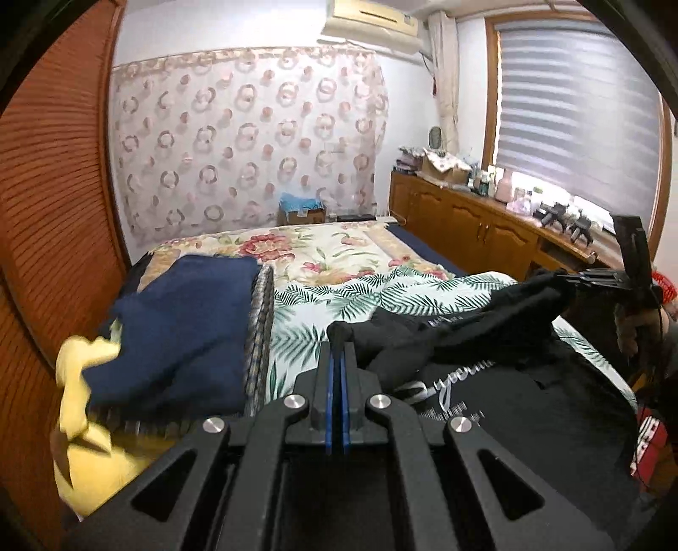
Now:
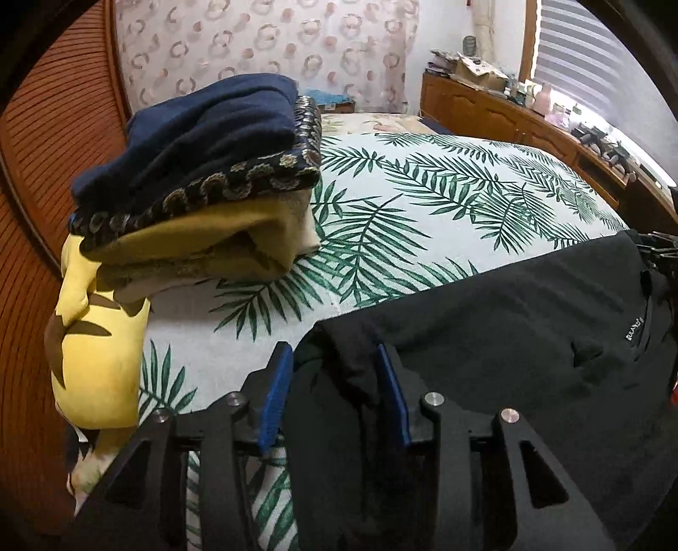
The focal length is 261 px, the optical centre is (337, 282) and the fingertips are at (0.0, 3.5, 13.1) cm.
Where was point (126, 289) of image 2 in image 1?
[132, 448]
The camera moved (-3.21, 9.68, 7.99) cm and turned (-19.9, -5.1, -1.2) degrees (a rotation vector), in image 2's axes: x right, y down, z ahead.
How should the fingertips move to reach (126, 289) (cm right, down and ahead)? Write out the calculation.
Match in image 1: (132, 448)
Lens distortion: too large to triangulate
Estimated depth ≈ 14.2 cm
Right of the camera ≈ -15.1 cm
Down from the camera ≈ 0.5 cm
From the fingertips = (right, down, depth) - fingertips = (-15.1, 0.5, 14.2) - (0.0, 3.5, 13.1) = (-15.1, -3.0, 1.1) cm
Would closing now pinch that exact spot? no
